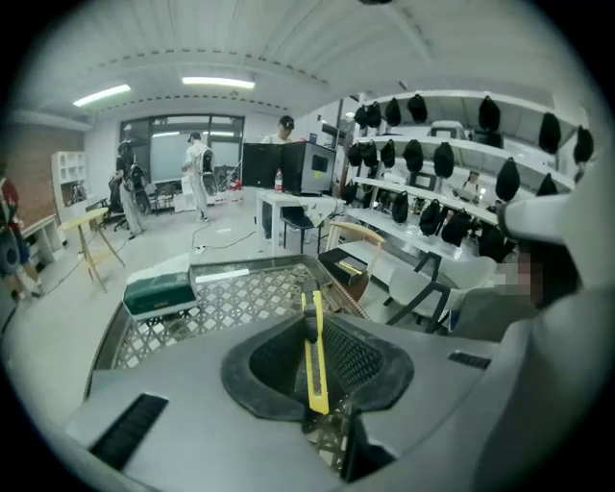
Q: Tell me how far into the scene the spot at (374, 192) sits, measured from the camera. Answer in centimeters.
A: Around 183.6 centimeters.
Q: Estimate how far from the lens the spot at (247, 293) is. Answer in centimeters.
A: Around 35.5 centimeters.
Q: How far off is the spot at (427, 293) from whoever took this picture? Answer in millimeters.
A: Around 556 millimeters.
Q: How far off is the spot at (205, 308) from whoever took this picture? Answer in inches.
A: Around 11.1 inches.
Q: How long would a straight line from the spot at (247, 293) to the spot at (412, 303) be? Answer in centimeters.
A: Around 74.4 centimeters.
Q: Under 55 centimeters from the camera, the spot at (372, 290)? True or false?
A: False.
